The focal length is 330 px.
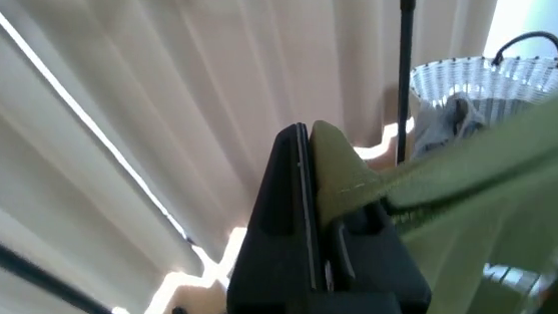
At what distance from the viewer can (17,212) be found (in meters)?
0.69

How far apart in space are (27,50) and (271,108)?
0.53 metres

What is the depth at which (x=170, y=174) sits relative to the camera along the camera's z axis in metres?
0.84

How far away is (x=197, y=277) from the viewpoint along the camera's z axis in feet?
3.51

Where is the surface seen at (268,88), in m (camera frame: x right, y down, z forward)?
(-0.027, -0.179, 0.850)

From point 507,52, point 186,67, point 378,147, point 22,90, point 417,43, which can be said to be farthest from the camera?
point 378,147

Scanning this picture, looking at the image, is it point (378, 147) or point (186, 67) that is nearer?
point (186, 67)

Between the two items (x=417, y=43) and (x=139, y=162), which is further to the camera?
(x=417, y=43)

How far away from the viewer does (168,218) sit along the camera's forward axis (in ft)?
3.01

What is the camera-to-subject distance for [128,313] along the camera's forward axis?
103.9cm

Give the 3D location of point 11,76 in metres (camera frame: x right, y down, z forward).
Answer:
(-0.459, -0.138, 0.556)

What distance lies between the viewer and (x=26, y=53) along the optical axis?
0.55 m

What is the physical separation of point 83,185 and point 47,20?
357 mm

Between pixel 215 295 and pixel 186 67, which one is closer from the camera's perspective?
pixel 186 67

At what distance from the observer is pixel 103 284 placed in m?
0.93

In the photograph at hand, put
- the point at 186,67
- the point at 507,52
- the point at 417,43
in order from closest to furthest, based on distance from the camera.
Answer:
the point at 186,67 → the point at 507,52 → the point at 417,43

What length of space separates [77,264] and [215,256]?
0.41 metres

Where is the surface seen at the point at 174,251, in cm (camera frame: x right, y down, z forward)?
(-32.4, 29.2, 101.7)

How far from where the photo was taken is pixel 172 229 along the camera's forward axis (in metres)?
0.95

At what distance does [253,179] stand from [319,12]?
0.51 m

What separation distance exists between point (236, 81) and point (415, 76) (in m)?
0.47

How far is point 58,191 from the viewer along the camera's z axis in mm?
704

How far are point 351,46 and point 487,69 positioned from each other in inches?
14.46
